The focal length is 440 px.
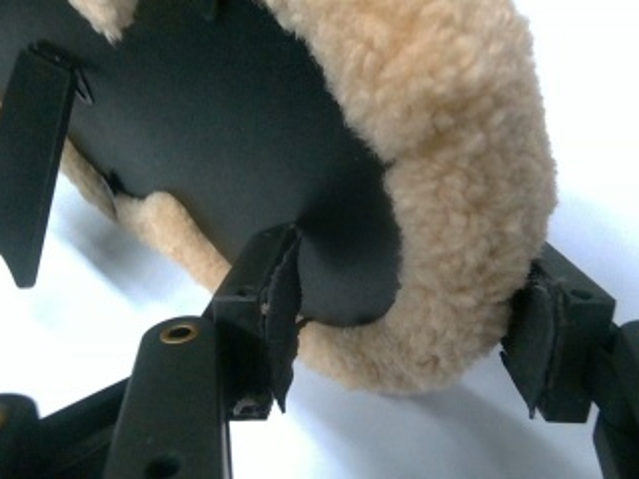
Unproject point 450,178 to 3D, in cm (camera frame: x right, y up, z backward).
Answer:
(2.0, 0.9, -6.6)

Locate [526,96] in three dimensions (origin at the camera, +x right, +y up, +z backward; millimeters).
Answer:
(30, 21, -61)

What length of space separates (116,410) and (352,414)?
0.085 m

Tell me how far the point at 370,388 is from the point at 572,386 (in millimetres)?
56

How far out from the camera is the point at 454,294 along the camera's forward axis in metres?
0.076

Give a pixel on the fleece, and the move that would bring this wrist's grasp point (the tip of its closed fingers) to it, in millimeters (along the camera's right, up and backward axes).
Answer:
(456, 128), offset (3, 22, 50)

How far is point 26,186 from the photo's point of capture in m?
0.150

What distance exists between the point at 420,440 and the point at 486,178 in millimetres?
94

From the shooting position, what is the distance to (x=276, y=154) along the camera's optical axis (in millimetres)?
90

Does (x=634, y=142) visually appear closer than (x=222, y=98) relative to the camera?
No

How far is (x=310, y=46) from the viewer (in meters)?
0.067

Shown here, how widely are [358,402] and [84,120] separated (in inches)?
5.73

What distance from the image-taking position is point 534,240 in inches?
2.86

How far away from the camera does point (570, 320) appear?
6.6 cm

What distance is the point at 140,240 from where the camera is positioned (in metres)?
0.191

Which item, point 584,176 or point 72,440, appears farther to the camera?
point 584,176

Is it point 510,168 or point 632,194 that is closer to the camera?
point 510,168

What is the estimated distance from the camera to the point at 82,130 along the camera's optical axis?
0.180m
